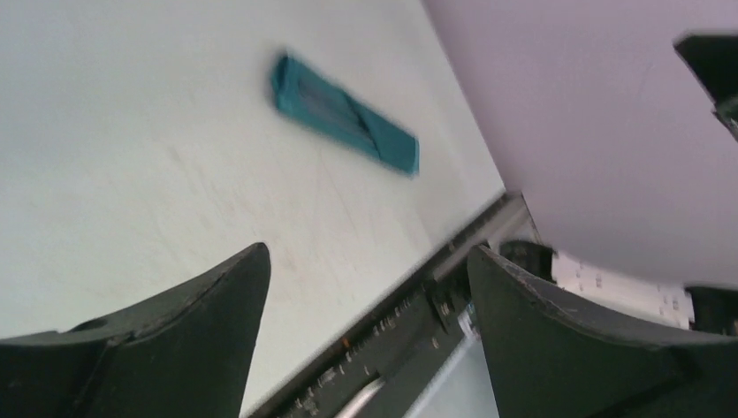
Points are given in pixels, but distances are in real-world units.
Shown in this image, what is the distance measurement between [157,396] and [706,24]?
31.54 inches

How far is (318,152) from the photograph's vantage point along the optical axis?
0.514 meters

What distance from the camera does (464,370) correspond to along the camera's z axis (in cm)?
59.5

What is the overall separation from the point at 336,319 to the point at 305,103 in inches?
10.88

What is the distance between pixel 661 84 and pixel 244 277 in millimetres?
742

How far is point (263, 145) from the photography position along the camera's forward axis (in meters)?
0.461

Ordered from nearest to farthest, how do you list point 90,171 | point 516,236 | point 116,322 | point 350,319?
point 116,322
point 90,171
point 350,319
point 516,236

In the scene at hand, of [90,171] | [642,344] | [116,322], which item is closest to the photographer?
[642,344]

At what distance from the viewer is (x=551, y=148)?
0.776 metres

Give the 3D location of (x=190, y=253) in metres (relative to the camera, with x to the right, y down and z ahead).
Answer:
(-0.178, 0.044, 0.378)

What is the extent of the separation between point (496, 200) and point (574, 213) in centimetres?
17.3

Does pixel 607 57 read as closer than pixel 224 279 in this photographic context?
No

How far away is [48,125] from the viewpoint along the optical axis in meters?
0.328

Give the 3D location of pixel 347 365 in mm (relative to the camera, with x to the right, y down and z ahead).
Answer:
(-26, 191, 462)

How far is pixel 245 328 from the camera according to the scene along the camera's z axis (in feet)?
0.395

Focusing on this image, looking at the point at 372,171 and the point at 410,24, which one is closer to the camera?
the point at 372,171

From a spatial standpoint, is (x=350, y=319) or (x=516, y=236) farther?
(x=516, y=236)

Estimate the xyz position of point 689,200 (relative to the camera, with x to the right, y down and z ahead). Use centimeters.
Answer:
(57.1, -1.6, 66.4)

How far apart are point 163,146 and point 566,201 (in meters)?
0.756

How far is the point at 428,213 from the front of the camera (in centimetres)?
63.4

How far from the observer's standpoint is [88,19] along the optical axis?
1.208 ft

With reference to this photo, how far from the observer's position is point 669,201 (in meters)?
0.683

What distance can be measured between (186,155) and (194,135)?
0.084ft
